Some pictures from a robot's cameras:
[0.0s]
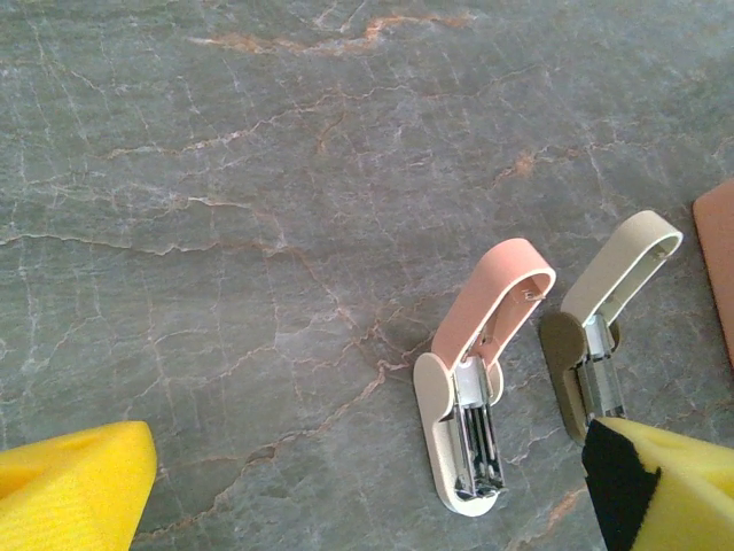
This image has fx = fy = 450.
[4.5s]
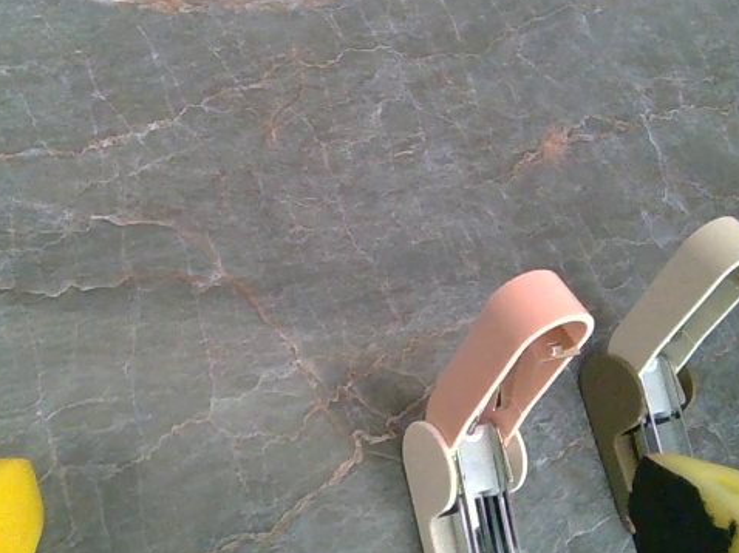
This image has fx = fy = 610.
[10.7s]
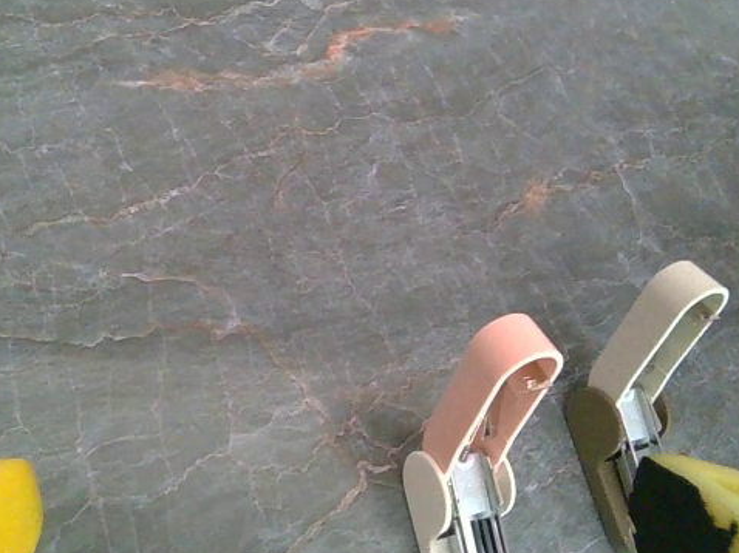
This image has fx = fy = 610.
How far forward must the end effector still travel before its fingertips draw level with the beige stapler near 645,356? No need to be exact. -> 10 centimeters
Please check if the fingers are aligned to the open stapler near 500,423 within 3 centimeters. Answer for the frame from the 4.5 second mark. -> no
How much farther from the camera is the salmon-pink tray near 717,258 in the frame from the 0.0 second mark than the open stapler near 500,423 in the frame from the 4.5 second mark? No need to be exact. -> 12 centimeters
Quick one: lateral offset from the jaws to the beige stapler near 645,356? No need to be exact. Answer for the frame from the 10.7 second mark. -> right: 11 centimeters
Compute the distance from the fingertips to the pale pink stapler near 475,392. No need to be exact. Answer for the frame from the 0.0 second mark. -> 10 centimeters
